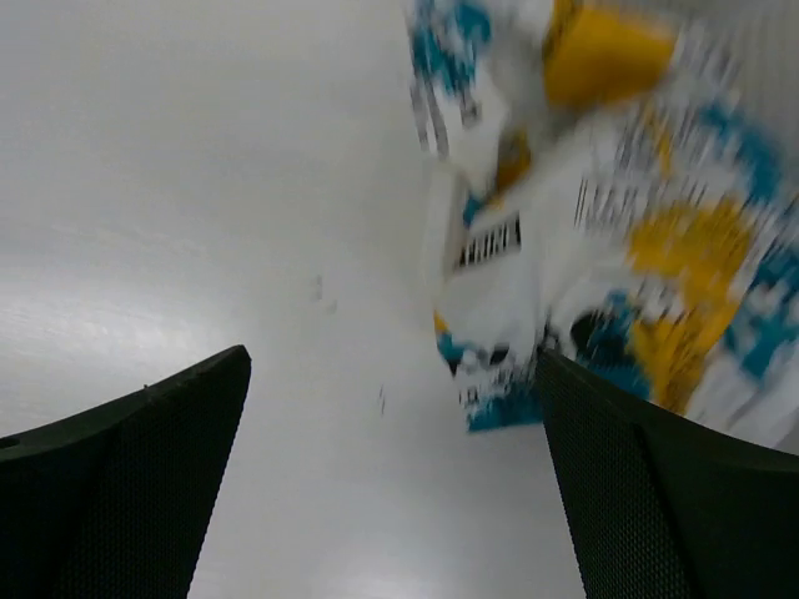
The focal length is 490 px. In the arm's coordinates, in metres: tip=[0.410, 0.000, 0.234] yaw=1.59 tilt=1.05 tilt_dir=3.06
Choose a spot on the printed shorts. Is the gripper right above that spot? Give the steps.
Printed shorts: at (599, 237)
Where the gripper would land: (353, 372)
Offset right in the picture ≈ 0.111 m
Offset up in the picture ≈ 0.064 m
Picture right, in the arm's axes = (cos(yaw), sin(yaw)) = (cos(1.59), sin(1.59)) = (-0.019, 1.000)
Picture up, in the arm's axes = (-sin(yaw), cos(yaw)) = (-1.000, -0.019)
Move = offset right × picture right + offset up × picture up = 0.111 × (-0.019, 1.000) + 0.064 × (-1.000, -0.019) = (-0.066, 0.110) m
Target = tip + move = (0.410, 0.000) + (-0.066, 0.110) = (0.344, 0.110) m
Length of the move = √((-0.066)² + 0.110²) = 0.128 m
Lined up (within 0.02 m)? 0.128 ≥ 0.02, so no
